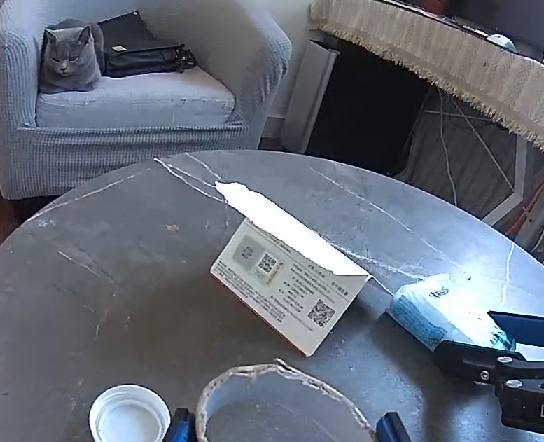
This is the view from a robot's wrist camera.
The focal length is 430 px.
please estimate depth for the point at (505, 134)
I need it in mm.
Somewhere near 1331mm.
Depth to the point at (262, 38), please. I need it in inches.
About 38in.
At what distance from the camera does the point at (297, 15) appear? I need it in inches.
The depth is 61in.
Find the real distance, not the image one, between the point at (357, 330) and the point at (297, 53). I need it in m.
Estimated: 1.61m.
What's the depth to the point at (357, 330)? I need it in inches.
Its depth is about 9in.
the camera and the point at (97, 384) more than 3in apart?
yes
